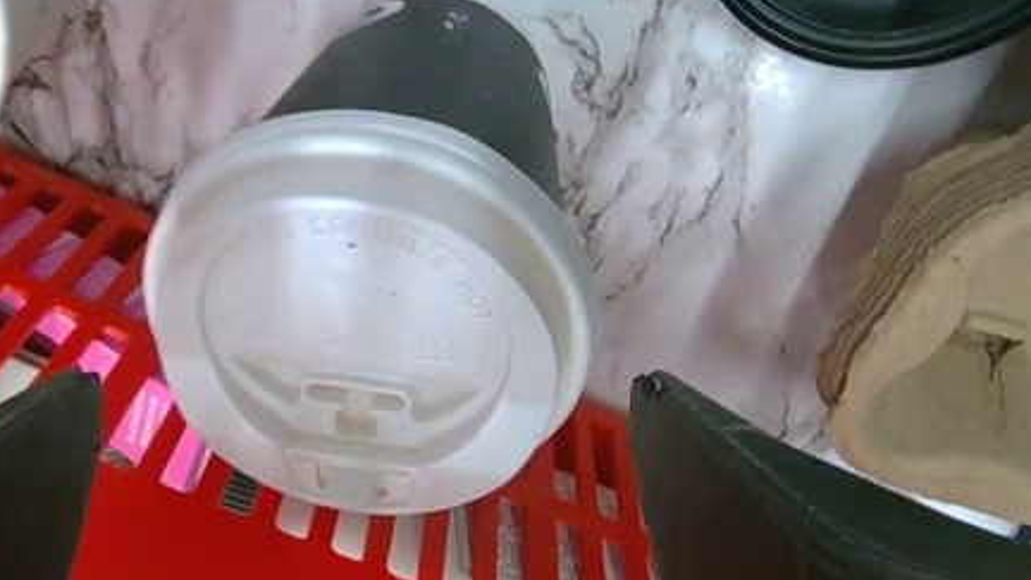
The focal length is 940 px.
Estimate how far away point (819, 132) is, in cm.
25.8
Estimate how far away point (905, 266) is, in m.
0.215
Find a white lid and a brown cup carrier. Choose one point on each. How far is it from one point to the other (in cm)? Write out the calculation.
White lid: pixel (373, 306), depth ≈ 17.0 cm
Brown cup carrier: pixel (986, 378), depth ≈ 25.9 cm
Gap across the image ≈ 17.0 cm
Depth gap = 25.9 - 17.0 = 8.9 cm
Total distance = √(gap across the image² + depth gap²) = √(17.0² + 8.9²) = 19.2 cm
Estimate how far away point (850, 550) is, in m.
0.077
